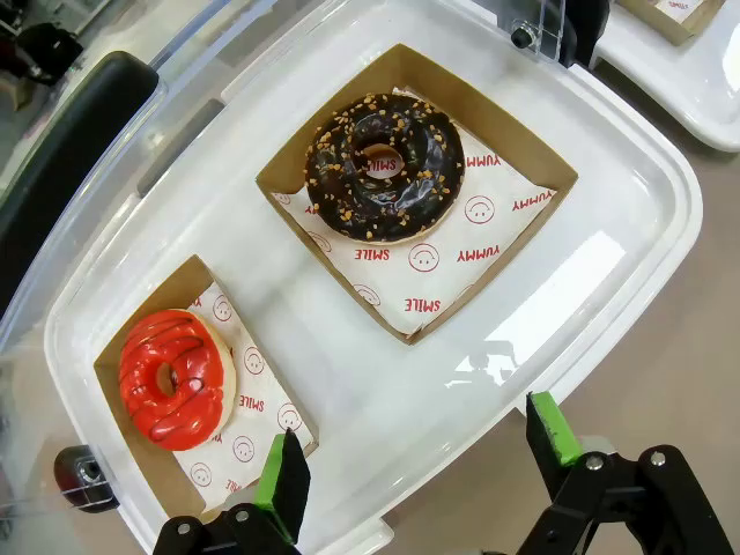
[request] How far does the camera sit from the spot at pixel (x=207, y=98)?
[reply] 0.291 m
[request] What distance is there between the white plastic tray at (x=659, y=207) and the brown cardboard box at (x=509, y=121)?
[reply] 0.106 m
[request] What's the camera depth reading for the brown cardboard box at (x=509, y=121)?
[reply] 0.218 m
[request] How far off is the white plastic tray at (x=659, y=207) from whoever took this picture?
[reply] 0.206 m
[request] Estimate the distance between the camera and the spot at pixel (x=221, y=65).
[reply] 0.292 m
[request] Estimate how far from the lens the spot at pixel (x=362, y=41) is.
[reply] 0.270 m
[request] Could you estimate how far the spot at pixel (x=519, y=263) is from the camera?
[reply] 0.228 m
